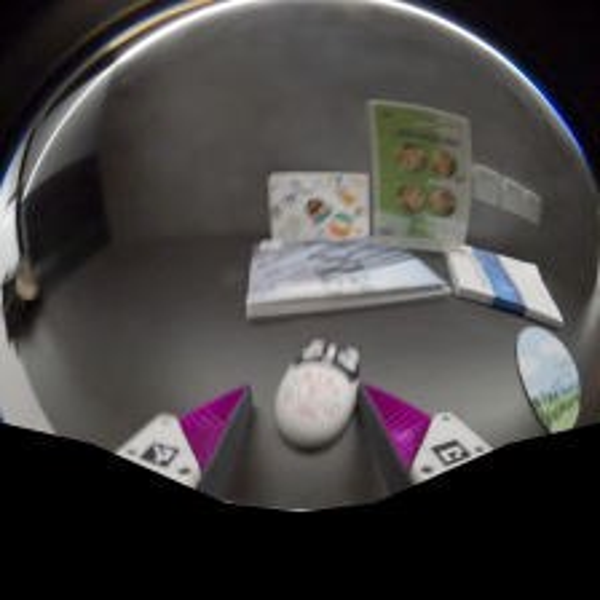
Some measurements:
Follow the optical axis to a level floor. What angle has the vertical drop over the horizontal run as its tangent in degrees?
around 35 deg

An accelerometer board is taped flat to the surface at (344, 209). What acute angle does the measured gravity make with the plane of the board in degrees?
around 16 deg

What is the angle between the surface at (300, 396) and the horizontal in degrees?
around 13 deg

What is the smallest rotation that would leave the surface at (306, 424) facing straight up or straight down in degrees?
around 31 deg

